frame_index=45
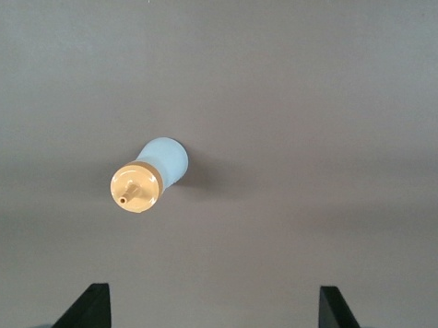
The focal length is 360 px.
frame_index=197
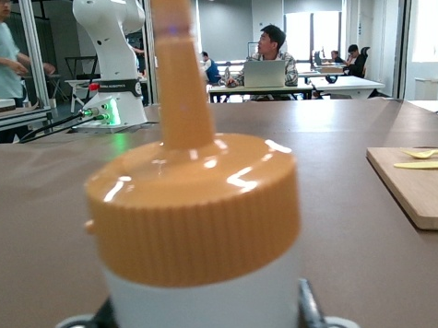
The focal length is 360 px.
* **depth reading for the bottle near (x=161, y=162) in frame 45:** 0.437 meters
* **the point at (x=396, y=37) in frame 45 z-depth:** 0.477 meters
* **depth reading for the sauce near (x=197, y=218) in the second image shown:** 0.081 meters
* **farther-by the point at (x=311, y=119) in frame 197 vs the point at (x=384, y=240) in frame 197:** 0.771 meters
